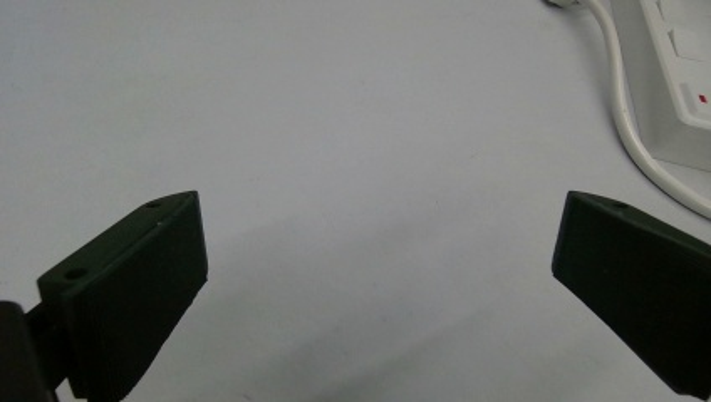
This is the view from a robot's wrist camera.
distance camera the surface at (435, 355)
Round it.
That's 12 cm.
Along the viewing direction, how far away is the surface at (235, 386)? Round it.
Its depth is about 11 cm.
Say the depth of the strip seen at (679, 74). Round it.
It's about 19 cm away.
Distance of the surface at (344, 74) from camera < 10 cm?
No
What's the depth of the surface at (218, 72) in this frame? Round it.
20 cm, roughly.
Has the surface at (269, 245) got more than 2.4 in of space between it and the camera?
Yes
